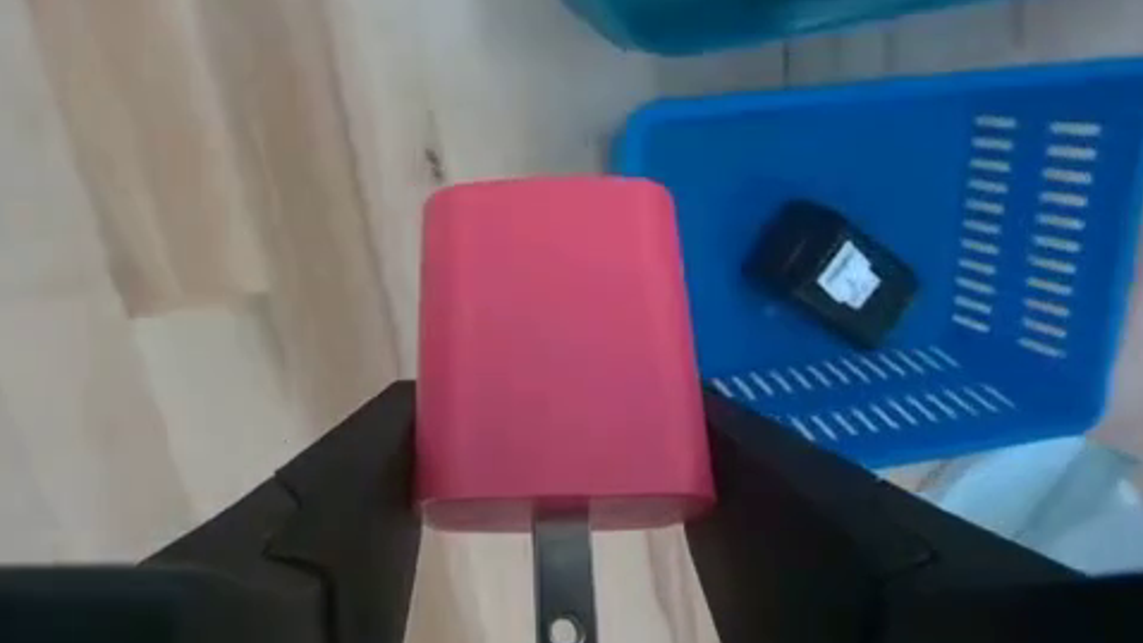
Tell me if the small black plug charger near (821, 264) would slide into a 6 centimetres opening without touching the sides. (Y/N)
Y
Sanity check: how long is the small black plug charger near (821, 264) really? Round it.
~5 centimetres
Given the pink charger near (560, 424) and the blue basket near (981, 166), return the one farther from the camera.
The blue basket
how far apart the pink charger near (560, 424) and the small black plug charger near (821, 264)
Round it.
~18 centimetres
